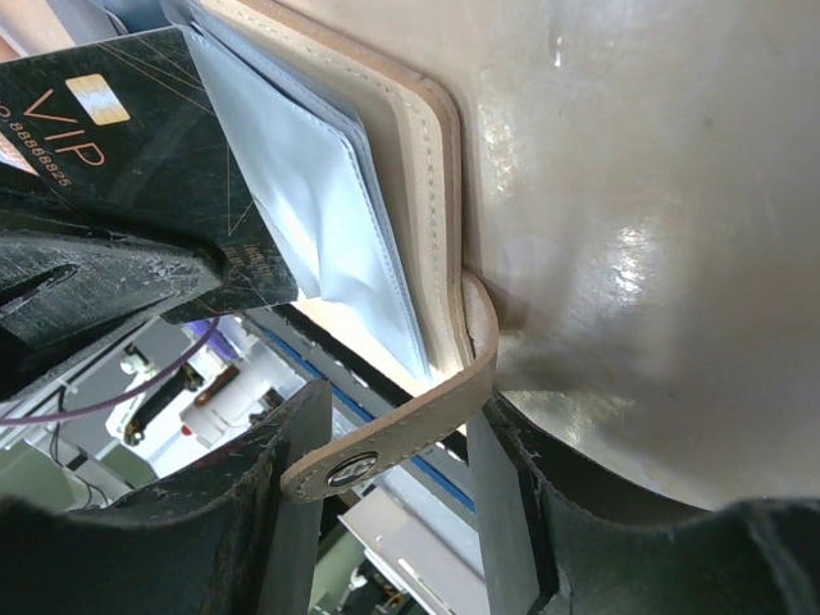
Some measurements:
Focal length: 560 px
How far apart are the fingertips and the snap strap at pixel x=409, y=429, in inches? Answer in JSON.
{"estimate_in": 2.0}
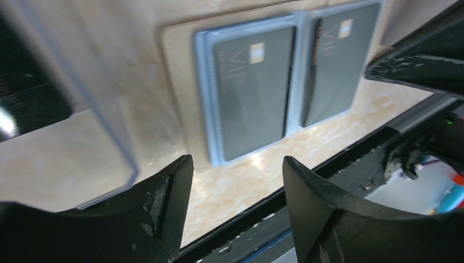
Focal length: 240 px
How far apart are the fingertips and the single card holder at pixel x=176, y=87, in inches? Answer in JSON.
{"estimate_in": 2.3}
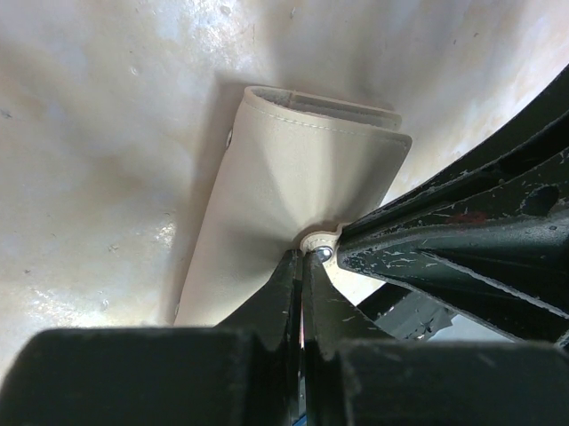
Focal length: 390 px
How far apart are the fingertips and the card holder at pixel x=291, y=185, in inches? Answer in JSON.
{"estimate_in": 1.4}
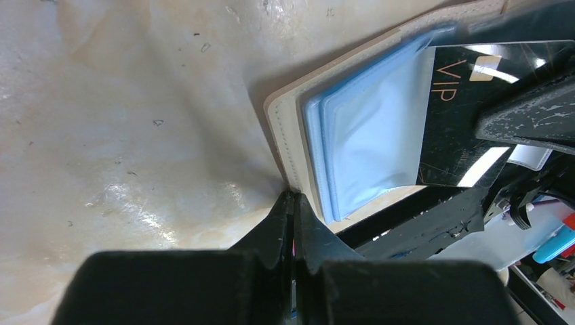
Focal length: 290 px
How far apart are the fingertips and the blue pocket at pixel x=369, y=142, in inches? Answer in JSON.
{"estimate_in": 1.9}
